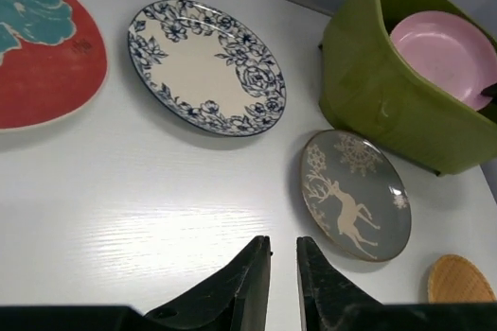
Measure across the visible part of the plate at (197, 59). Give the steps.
True size ~ 21.2 cm
Edges: (139, 13), (276, 122)
Apparent size = sqrt((276 - 139)**2 + (122 - 13)**2) = 175 px
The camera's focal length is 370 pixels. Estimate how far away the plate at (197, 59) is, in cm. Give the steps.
Depth = focal length * true size / apparent size = 370 * 21.2 / 175 = 44.8 cm
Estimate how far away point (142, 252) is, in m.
0.358
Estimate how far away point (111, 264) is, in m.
0.339
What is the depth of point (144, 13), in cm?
45.0
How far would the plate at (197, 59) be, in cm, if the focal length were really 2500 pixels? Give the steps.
Depth = focal length * true size / apparent size = 2500 * 21.2 / 175 = 302.9 cm
